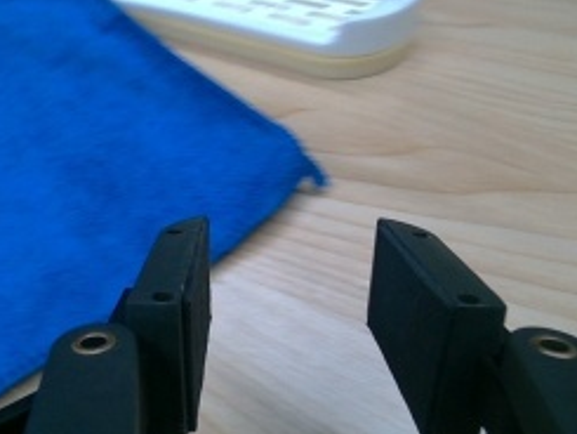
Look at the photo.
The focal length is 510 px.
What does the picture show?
A black two-fingered gripper is over a light wood-look surface with a blue cloth on the left and part of a white, slotted object at the top.
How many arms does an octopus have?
Eight arms
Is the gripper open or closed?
The gripper is open.
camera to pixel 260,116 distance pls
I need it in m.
Looks like 0.204 m.
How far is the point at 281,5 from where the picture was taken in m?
Around 0.250 m.
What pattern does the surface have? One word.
Woodgrain
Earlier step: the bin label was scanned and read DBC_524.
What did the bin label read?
The bin label read DBC_524.
